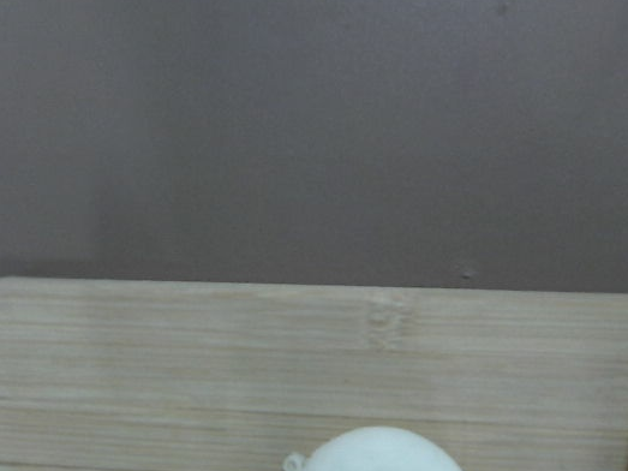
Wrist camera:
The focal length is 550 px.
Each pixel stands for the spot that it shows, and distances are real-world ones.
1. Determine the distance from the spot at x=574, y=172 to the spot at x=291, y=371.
Roughly 12.1 centimetres
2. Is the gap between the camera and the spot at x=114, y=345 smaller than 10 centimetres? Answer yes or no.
No
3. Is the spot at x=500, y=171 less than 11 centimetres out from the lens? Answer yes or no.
No
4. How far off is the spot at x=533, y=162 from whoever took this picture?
Roughly 19.6 centimetres
